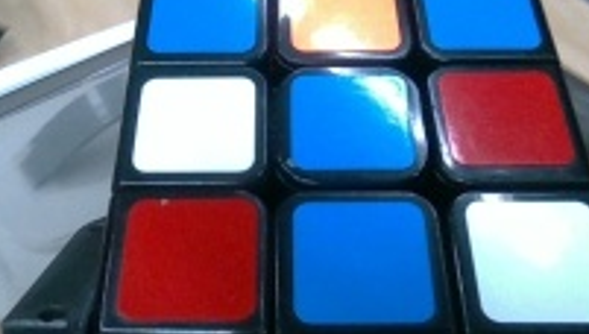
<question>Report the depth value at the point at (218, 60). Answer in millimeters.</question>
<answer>88 mm</answer>
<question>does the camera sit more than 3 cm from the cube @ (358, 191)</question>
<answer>yes</answer>
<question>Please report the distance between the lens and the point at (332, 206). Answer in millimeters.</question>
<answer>75 mm</answer>
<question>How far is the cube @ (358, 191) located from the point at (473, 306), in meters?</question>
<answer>0.019 m</answer>
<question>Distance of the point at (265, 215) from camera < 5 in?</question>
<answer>yes</answer>
